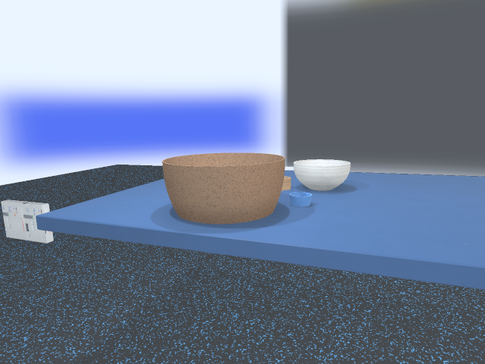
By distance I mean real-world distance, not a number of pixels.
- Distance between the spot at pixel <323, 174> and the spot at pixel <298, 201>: 14.2 centimetres
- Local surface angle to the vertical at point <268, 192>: 12 deg
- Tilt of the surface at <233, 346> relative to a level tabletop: 0 deg
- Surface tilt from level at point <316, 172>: 82 deg
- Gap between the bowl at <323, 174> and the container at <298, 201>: 9.2 centimetres
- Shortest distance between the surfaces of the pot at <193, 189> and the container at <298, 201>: 2.7 centimetres
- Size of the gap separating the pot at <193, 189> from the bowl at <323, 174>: 11.4 centimetres
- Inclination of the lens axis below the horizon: 10 deg
